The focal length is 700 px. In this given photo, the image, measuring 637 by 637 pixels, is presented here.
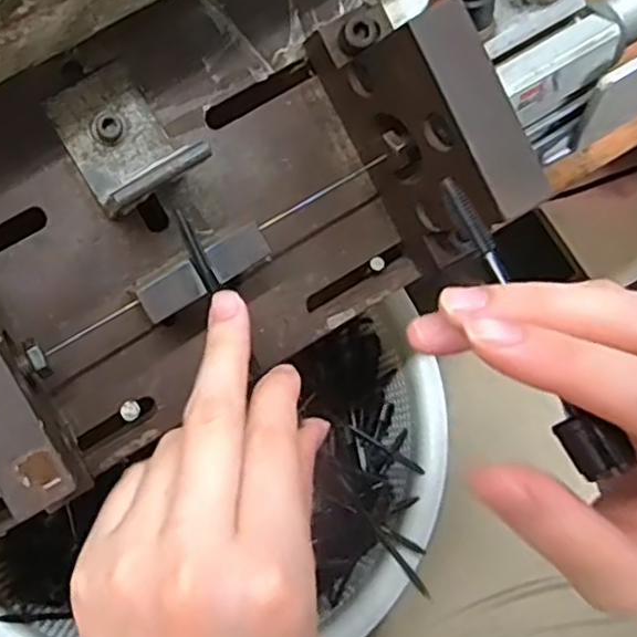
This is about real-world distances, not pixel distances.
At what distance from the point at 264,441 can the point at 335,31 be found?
15.6 cm

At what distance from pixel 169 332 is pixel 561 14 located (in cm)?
17.5

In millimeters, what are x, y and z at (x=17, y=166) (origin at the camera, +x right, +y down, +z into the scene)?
(-115, -58, 247)

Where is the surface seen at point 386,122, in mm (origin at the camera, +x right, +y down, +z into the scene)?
(21, -71, 263)

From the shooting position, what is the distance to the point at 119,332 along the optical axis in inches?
10.41

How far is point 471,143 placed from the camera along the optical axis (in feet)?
0.764

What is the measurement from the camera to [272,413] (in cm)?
21.8

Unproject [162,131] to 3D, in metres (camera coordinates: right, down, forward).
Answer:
(-0.061, -0.072, 0.261)

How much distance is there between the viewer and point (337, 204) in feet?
0.963

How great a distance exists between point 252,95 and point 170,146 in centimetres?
4.1

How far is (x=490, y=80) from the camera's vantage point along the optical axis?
0.235m

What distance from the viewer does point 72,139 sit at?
0.811ft

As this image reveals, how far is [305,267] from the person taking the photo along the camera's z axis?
0.947ft

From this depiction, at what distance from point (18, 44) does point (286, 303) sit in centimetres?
14.8

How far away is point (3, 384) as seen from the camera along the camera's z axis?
18.5cm

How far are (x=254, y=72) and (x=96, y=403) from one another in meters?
0.144

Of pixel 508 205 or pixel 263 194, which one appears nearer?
pixel 508 205

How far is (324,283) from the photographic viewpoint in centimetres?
29.1

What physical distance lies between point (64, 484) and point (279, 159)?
0.154m
